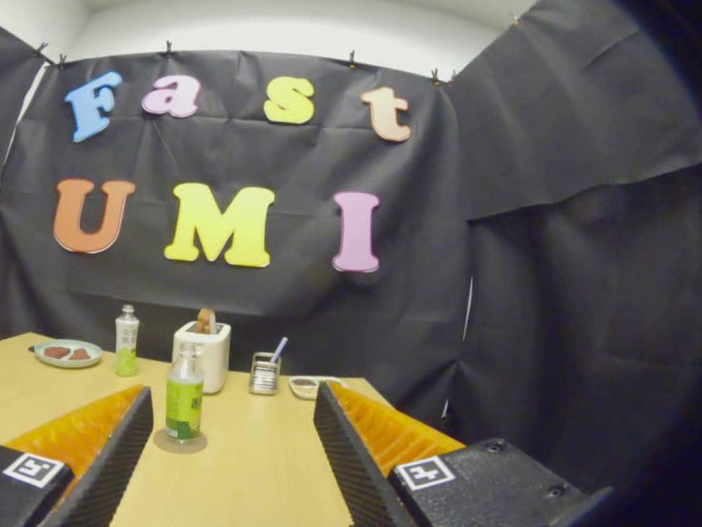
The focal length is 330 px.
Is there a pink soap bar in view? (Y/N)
N
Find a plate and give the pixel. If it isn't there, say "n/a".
(x=67, y=352)
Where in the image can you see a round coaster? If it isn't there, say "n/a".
(x=176, y=447)
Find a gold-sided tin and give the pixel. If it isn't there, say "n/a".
n/a
